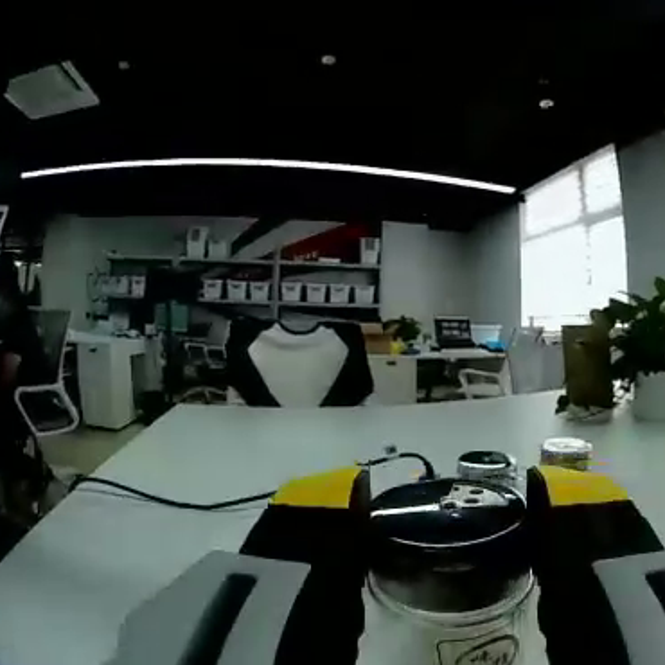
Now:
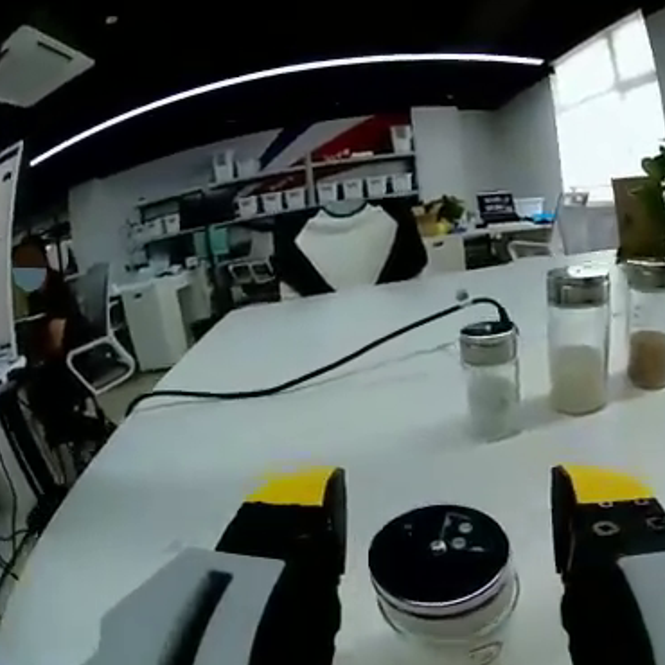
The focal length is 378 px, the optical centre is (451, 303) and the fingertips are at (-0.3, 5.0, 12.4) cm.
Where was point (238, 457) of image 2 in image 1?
[171, 563]
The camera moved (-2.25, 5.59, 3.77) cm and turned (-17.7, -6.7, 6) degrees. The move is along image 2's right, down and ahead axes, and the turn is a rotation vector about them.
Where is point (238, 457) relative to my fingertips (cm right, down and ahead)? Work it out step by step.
Match in image 1: (171, 563)
Lens distortion: too large to triangulate
Depth by eye ≈ 27.7 cm
Right of the camera ≈ -19.0 cm
Down from the camera ≈ 13.7 cm
From the fingertips = (right, down, depth) − fingertips = (-19.0, 13.7, 27.7) − (-0.3, 5.0, 12.4) = (-18.7, 8.7, 15.3) cm
Would closing now pinch that exact spot? no
